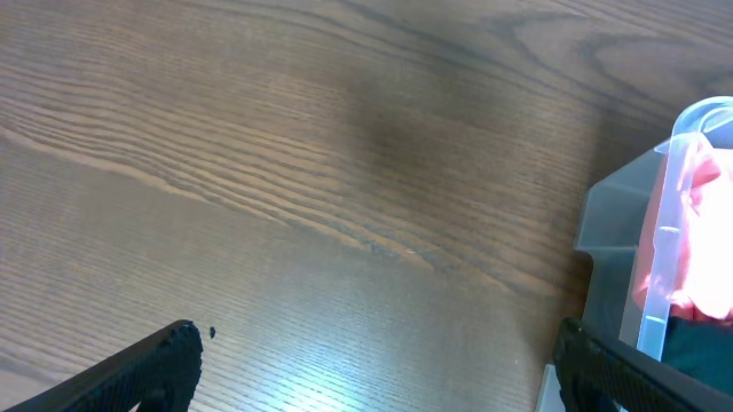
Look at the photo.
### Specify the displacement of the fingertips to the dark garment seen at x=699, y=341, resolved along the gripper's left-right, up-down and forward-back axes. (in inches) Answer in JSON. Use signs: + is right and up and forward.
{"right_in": 6.9, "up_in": -3.0, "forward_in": 2.9}

